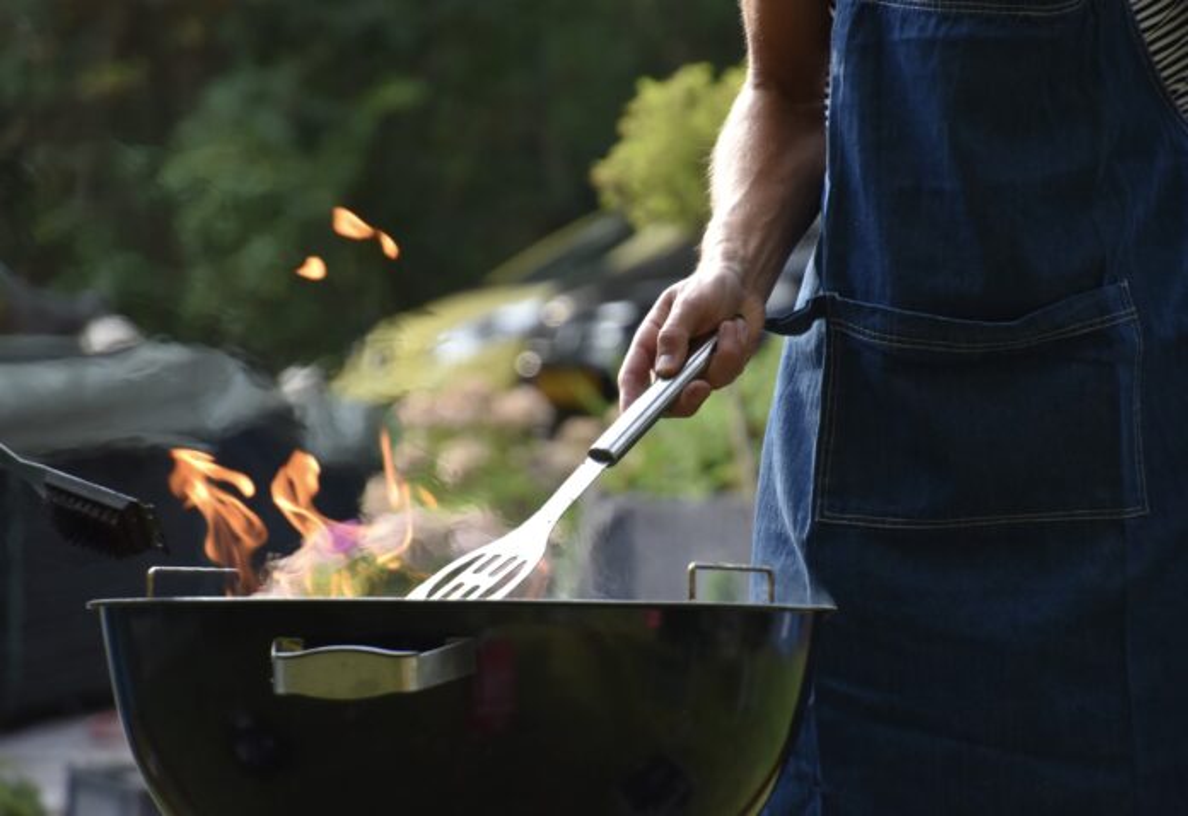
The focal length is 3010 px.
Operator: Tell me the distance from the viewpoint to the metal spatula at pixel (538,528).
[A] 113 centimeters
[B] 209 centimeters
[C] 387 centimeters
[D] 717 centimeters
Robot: [B] 209 centimeters
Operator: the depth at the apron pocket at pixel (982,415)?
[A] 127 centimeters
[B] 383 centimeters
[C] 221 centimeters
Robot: [C] 221 centimeters
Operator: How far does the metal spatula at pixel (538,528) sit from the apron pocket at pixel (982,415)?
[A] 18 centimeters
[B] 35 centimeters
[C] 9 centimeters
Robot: [B] 35 centimeters
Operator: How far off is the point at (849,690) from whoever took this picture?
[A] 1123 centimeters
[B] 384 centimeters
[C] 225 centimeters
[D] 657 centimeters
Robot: [C] 225 centimeters
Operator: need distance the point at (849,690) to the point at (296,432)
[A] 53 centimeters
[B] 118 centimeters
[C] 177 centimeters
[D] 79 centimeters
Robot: [B] 118 centimeters
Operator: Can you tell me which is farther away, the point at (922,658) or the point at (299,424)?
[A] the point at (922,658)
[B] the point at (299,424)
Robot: [B] the point at (299,424)
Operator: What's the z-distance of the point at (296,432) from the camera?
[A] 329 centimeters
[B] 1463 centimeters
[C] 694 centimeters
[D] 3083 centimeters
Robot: [A] 329 centimeters
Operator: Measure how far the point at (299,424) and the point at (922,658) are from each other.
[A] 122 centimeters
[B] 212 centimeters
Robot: [A] 122 centimeters
